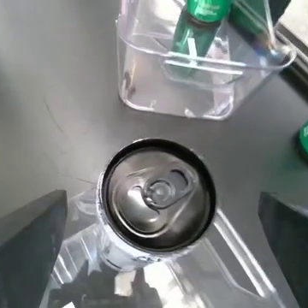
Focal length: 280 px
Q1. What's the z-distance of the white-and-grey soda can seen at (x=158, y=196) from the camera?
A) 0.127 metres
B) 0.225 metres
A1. A

